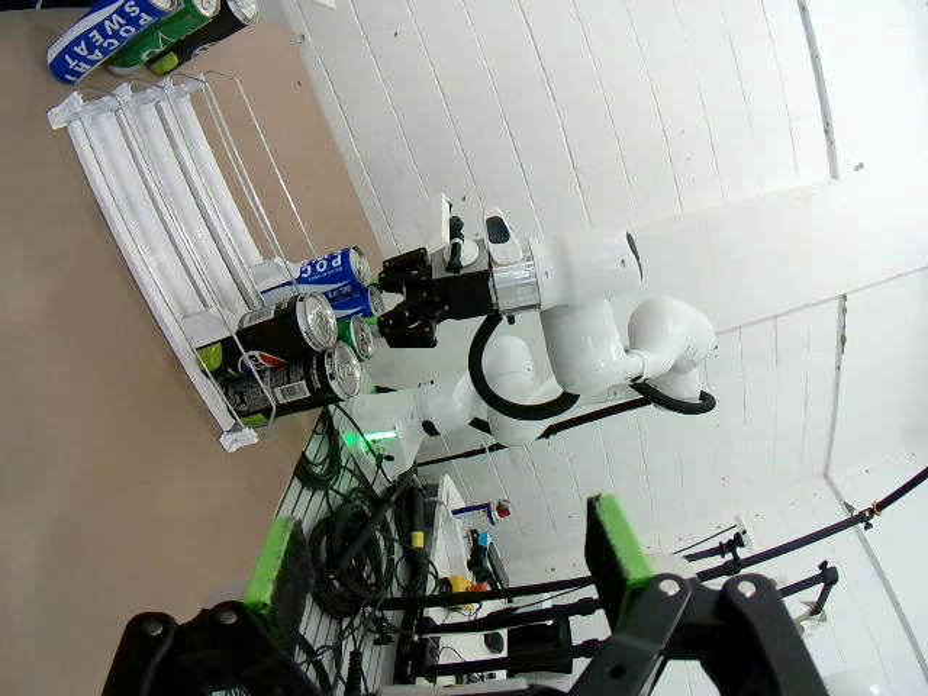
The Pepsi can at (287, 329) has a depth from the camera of 43.6 cm.
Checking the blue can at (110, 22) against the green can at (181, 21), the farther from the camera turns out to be the green can.
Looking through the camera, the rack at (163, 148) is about 47.2 cm away.
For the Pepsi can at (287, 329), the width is 5.4 cm.
